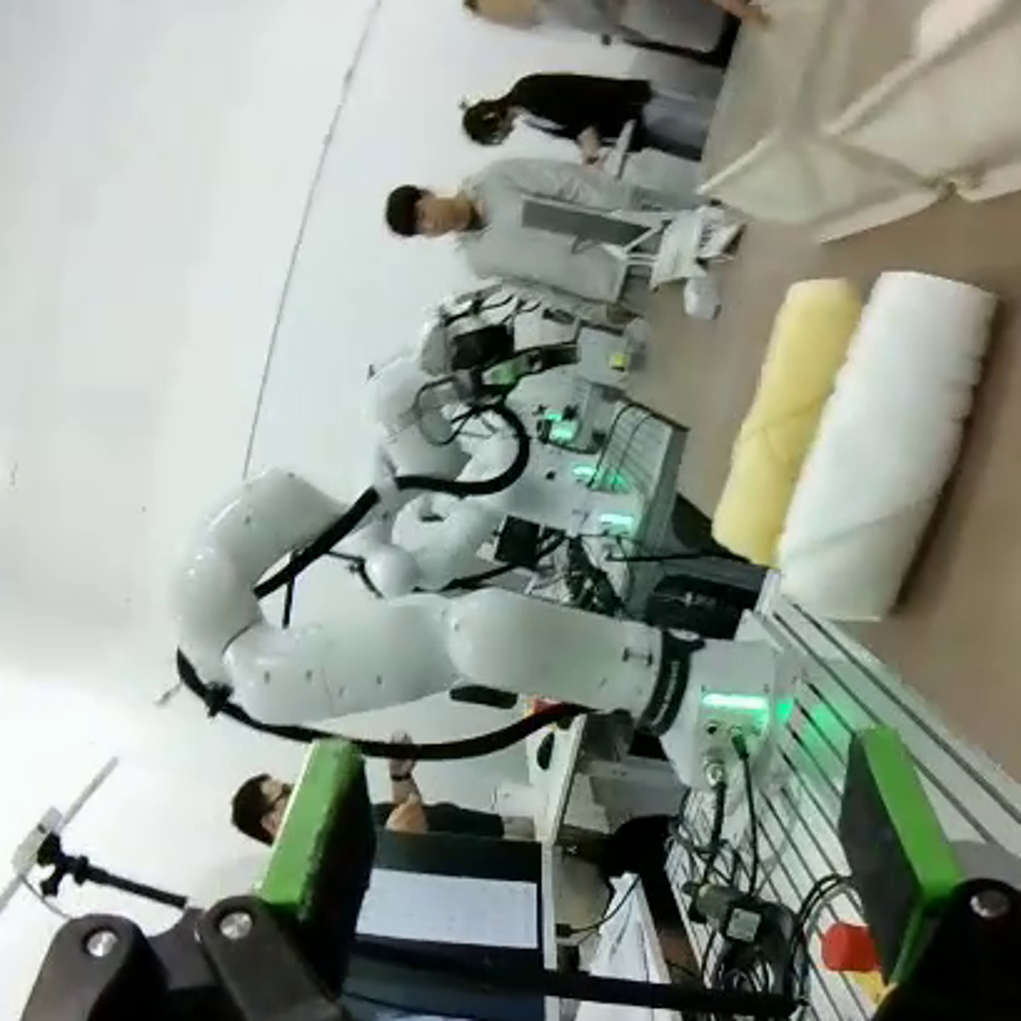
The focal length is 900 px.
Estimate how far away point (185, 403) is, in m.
4.846
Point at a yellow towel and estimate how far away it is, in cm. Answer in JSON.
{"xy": [817, 318], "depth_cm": 66.3}
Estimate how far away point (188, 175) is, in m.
4.650
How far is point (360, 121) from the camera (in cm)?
488.6
